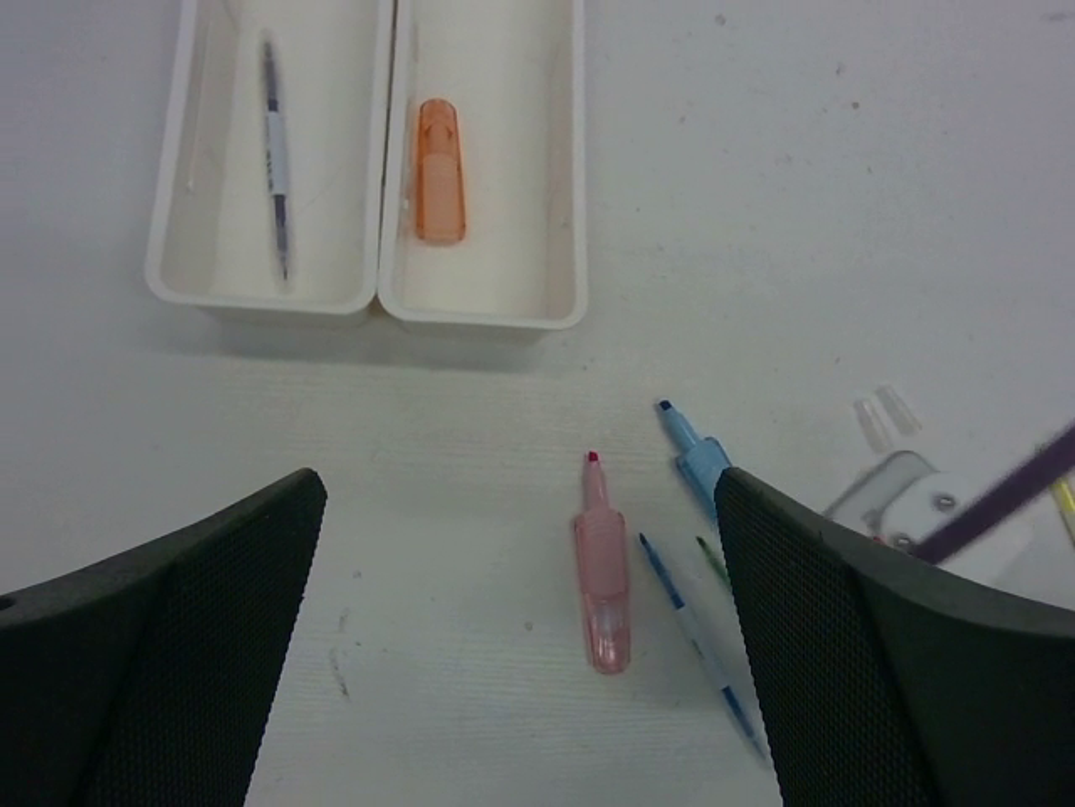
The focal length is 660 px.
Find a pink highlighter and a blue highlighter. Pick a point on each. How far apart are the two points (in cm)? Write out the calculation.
Pink highlighter: pixel (598, 525), depth ~ 34.9 cm
Blue highlighter: pixel (702, 461), depth ~ 36.4 cm
Difference across the image ~ 6.7 cm
Depth difference = 36.4 - 34.9 = 1.5 cm
Straight-line distance = sqrt(difference across the image**2 + depth difference**2) = sqrt(6.7**2 + 1.5**2) = 6.9 cm
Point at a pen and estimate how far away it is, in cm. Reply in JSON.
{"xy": [684, 614], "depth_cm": 35.5}
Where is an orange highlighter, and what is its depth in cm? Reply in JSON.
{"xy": [439, 189], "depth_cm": 35.9}
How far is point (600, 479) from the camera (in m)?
0.358
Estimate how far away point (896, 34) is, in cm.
46.0
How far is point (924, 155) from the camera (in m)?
0.446
